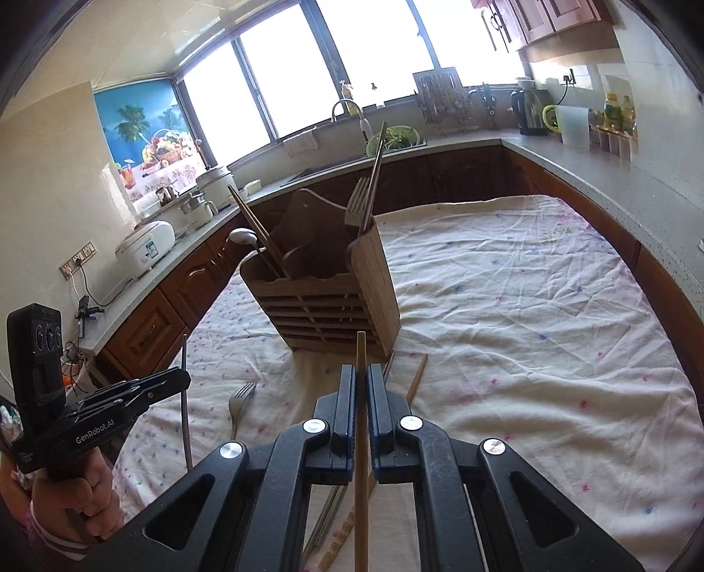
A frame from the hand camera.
Operator: What is the direct line distance between point (x=392, y=316) and point (x=394, y=359)? In m, please. Number only.
Robot: 0.050
Operator: Need depth of point (x=315, y=273) from the camera. In m, please. Number only.
Robot: 0.285
Operator: closer one? point (x=562, y=312) / point (x=240, y=220)
Robot: point (x=562, y=312)
